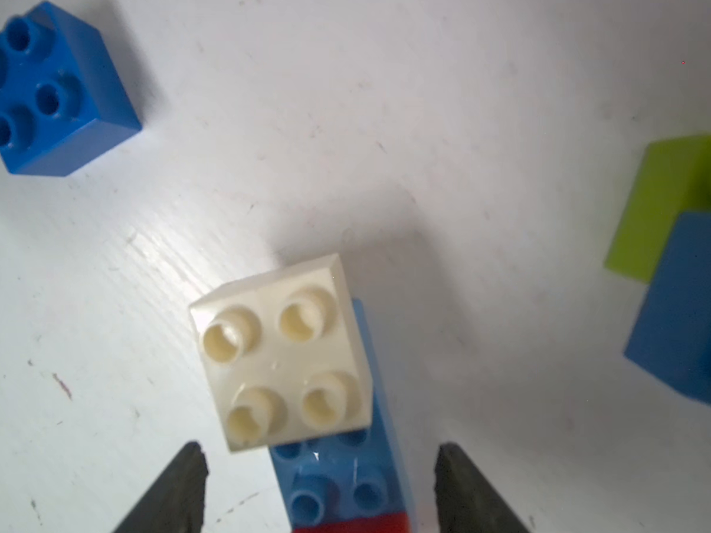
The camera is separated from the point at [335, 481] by 105 millimetres.
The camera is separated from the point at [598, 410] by 123 millimetres.
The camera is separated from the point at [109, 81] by 102 millimetres.
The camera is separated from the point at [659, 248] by 98 millimetres.
